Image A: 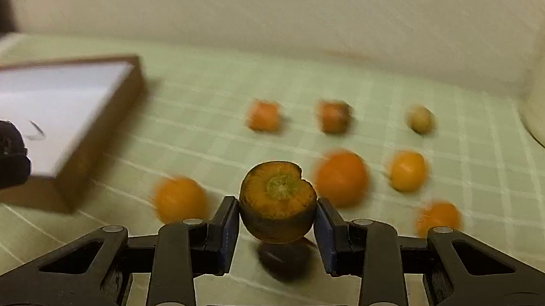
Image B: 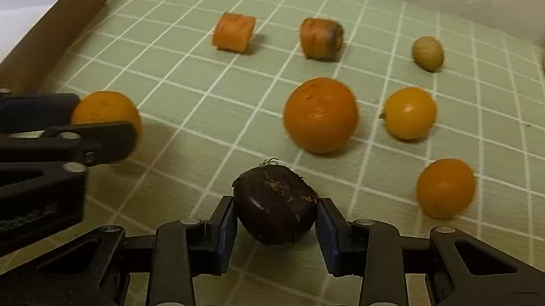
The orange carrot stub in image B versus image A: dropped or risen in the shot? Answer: Risen.
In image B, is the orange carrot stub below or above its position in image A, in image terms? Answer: Above.
